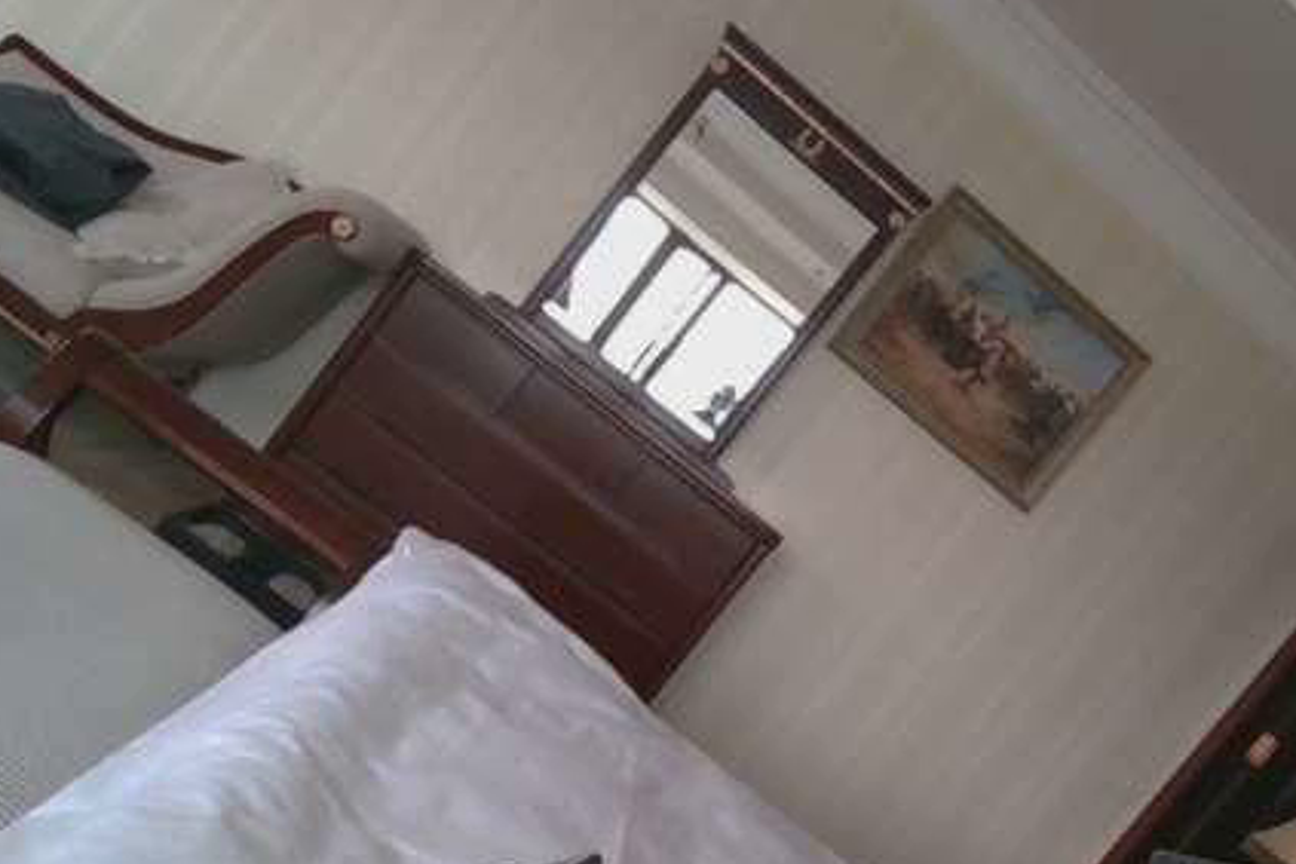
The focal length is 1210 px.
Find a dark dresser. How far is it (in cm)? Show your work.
Pixel: (451, 418)
Opposite edges: (344, 347), (717, 610)
Span in pixels = √((717 - 344)² + (610 - 347)²) = 456 px
Real span ≈ 112.6 cm
Distance = focal length · real span / span in pixels = 1210 · 112.6 / 456 = 298.8 cm
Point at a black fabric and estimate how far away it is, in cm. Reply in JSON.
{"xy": [22, 139], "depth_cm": 266.2}
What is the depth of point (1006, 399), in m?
3.66
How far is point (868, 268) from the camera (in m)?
3.52
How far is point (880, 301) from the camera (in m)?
3.56
